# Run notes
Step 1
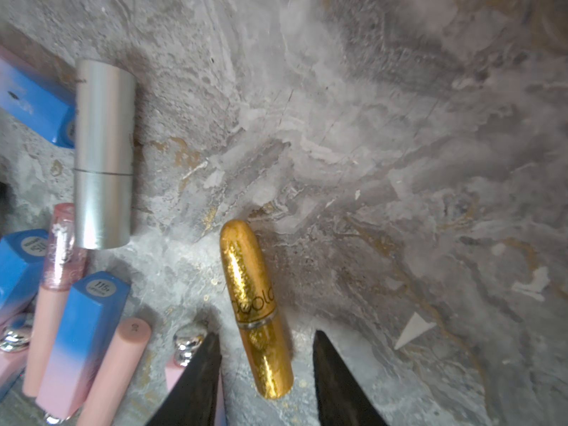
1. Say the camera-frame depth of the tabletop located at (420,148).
9.6 cm
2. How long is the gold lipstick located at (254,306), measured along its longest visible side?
7.3 cm
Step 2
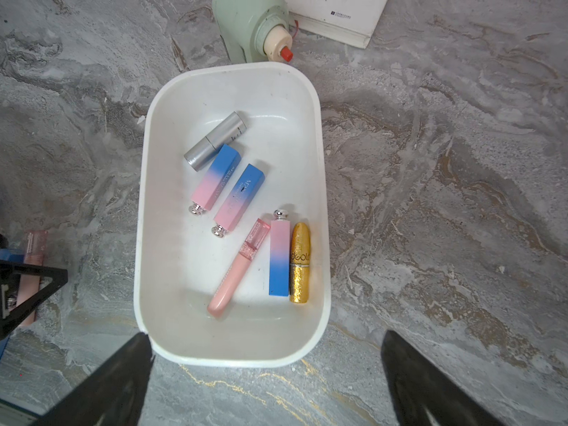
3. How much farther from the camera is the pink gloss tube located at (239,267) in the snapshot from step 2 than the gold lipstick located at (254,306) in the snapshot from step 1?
15.2 cm
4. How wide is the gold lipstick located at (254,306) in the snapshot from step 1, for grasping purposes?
1.8 cm
